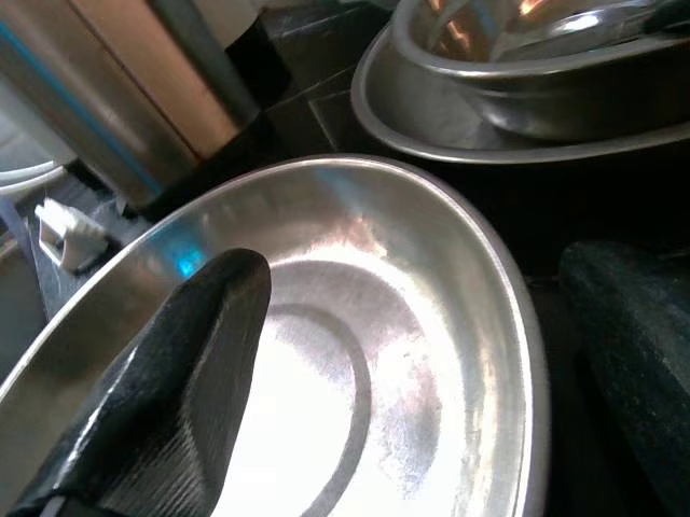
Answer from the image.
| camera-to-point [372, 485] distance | 11.3cm |
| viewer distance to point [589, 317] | 8.6cm |
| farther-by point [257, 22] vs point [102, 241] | 8.2cm |
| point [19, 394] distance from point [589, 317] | 19.3cm |
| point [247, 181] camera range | 17.1cm |
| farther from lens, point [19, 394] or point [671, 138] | point [19, 394] |
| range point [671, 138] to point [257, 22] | 33.4cm |
